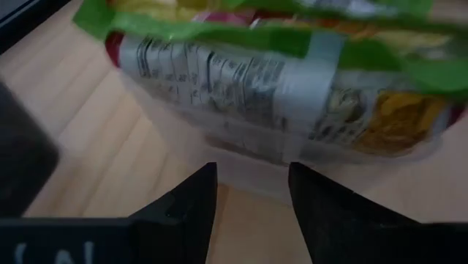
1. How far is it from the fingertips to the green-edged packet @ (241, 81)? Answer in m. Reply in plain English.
Close to 0.052 metres.
